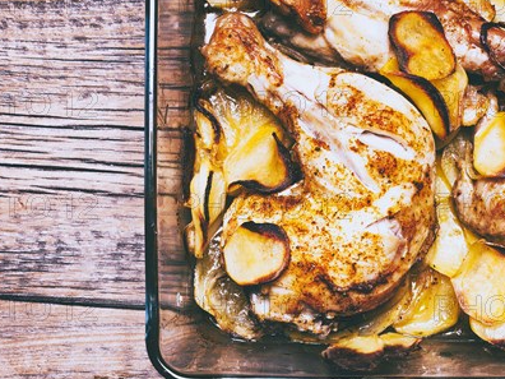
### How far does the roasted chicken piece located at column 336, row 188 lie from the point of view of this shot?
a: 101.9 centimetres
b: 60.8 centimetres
b

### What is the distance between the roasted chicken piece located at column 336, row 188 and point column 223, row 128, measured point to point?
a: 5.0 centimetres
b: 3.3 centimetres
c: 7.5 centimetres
c

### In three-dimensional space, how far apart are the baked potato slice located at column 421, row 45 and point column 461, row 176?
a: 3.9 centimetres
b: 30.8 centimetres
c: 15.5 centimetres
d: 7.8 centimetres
d

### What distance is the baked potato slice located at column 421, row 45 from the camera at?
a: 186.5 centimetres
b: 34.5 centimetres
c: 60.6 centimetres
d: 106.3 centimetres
c

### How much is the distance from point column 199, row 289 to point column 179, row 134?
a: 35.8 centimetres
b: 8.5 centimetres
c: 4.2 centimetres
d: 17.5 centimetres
b

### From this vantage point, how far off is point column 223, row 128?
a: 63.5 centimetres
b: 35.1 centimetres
a

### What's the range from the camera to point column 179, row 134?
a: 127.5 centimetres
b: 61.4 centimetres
b

